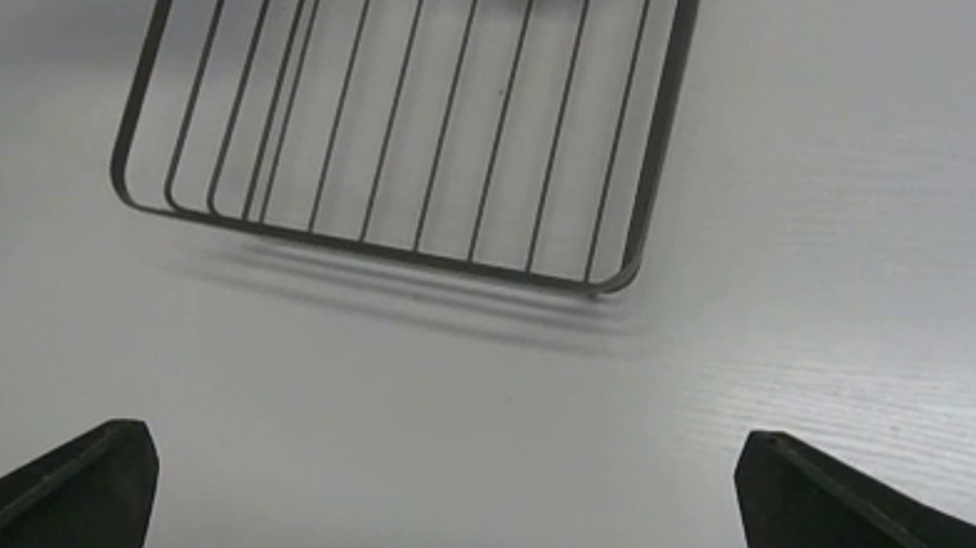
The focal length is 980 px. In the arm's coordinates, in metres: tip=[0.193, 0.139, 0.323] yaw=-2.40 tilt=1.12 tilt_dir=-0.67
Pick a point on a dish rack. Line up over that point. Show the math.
Dish rack: at (374, 78)
Where the gripper would land: (668, 515)
Gap right in the picture ≈ -0.144 m
Gap up in the picture ≈ 0.240 m
Picture right, in the arm's axes = (cos(yaw), sin(yaw)) = (cos(-2.40), sin(-2.40)) = (-0.737, -0.675)
Picture up, in the arm's axes = (-sin(yaw), cos(yaw)) = (0.675, -0.737)
Move = gap right × picture right + gap up × picture up = -0.144 × (-0.737, -0.675) + 0.240 × (0.675, -0.737) = (0.268, -0.080) m
Target = tip + move = (0.193, 0.139) + (0.268, -0.080) = (0.461, 0.059) m
Distance to move = √(0.268² + (-0.080)²) = 0.280 m
Already lined up (within 0.02 m)? 0.280 ≥ 0.02, so no
